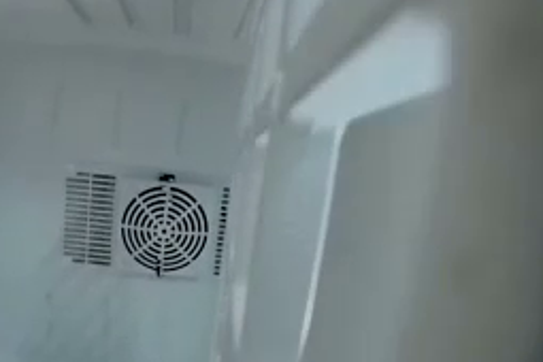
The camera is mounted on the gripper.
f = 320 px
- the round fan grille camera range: 25.8 centimeters
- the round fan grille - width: 7.5 centimeters
